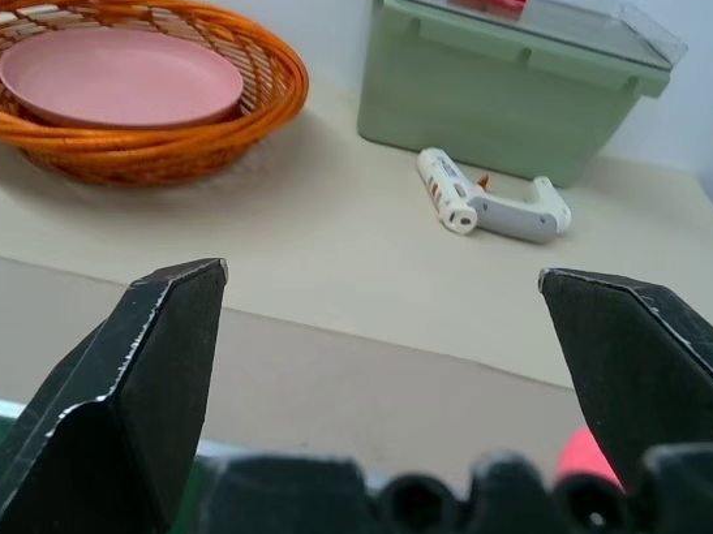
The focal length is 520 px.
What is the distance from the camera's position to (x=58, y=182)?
355 millimetres

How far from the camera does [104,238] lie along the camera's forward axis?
0.327 meters

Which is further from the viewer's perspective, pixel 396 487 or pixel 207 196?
pixel 207 196

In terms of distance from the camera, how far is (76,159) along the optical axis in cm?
30.8

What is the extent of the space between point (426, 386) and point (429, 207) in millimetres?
192

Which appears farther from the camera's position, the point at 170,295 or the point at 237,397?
the point at 237,397

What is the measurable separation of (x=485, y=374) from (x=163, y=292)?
0.277 m

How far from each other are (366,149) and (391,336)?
9.41 inches

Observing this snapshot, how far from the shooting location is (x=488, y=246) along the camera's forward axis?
42.8cm

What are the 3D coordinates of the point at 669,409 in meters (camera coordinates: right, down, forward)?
(0.041, 0.019, 0.068)

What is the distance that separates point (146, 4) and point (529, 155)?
1.292 feet

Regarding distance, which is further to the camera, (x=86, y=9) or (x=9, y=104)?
(x=86, y=9)

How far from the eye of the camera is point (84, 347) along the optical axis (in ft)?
0.208

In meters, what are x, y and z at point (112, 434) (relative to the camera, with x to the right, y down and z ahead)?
(-0.028, 0.019, 0.059)

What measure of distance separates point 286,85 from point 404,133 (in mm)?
122

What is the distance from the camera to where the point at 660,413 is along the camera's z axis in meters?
0.070

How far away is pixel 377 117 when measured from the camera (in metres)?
0.487

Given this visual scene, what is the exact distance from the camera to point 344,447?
0.261 m

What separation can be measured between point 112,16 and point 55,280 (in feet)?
1.015

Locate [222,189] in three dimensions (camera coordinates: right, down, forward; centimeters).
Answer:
(-10.4, -6.1, 39.8)

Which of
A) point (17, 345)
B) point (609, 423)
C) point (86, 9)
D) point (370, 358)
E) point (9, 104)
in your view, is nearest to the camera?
point (609, 423)

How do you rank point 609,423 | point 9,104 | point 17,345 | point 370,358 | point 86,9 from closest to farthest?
point 609,423, point 17,345, point 370,358, point 9,104, point 86,9

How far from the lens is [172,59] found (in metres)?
0.473
